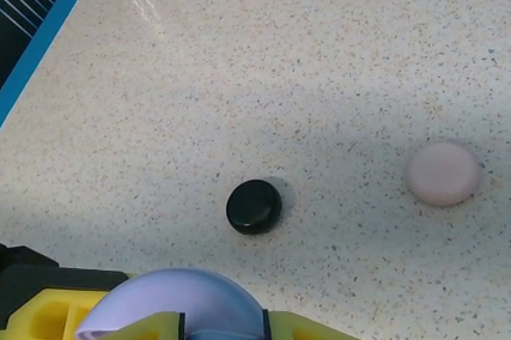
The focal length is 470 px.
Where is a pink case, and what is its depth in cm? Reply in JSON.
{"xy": [442, 172], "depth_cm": 33.5}
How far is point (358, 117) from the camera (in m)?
0.410
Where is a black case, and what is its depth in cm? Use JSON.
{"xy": [255, 206], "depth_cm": 39.3}
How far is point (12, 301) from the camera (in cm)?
13.5
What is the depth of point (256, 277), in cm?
38.2
